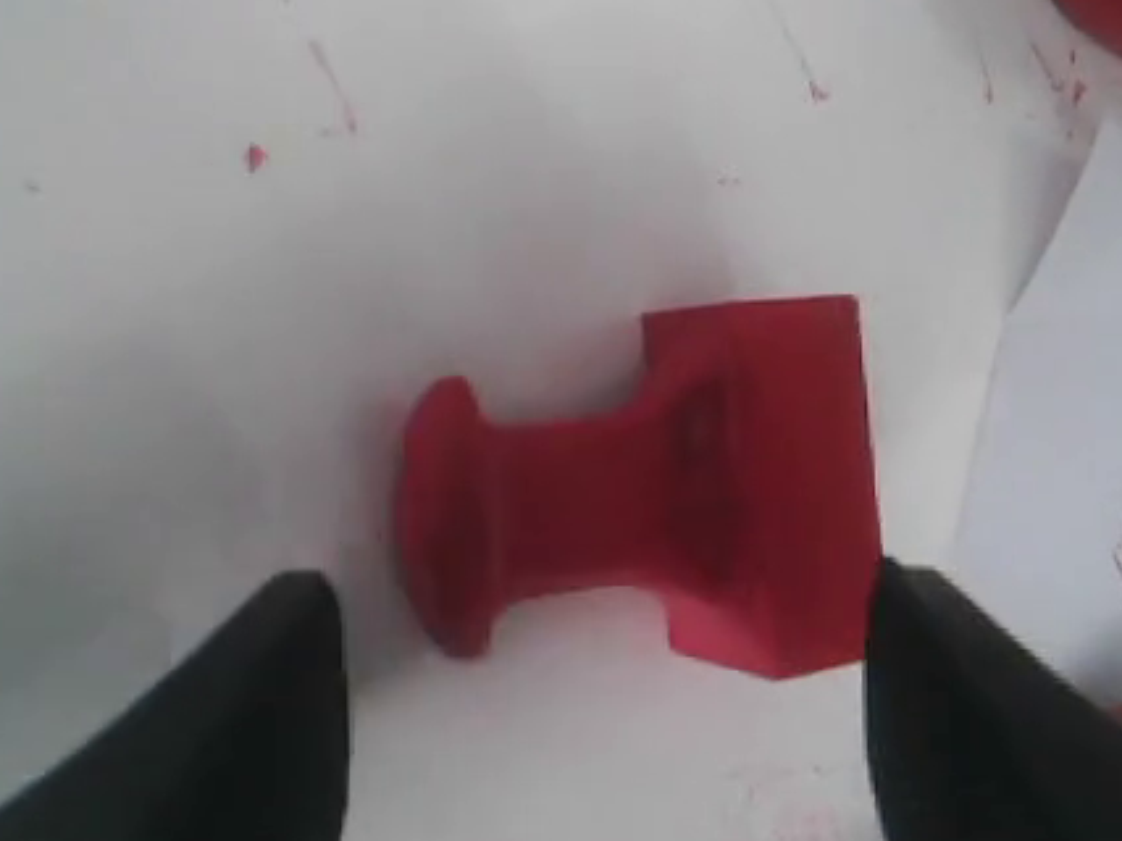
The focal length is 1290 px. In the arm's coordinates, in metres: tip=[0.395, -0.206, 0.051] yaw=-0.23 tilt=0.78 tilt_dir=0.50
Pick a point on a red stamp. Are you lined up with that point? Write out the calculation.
Red stamp: pixel (658, 495)
Spot straight below the gripper: (452, 634)
Gap right in the picture ≈ 0.025 m
Gap up in the picture ≈ 0.015 m
Picture right, in the arm's axes = (cos(yaw), sin(yaw)) = (cos(-0.23), sin(-0.23)) = (0.974, -0.228)
Picture up, in the arm's axes = (-sin(yaw), cos(yaw)) = (0.228, 0.974)
Move = gap right × picture right + gap up × picture up = 0.025 × (0.974, -0.228) + 0.015 × (0.228, 0.974) = (0.028, 0.009) m
New position = tip + move = (0.395, -0.206) + (0.028, 0.009) = (0.423, -0.197) m
Length of the move = √(0.028² + 0.009²) = 0.029 m
Lined up (within 0.02 m)? 0.029 ≥ 0.02, so no
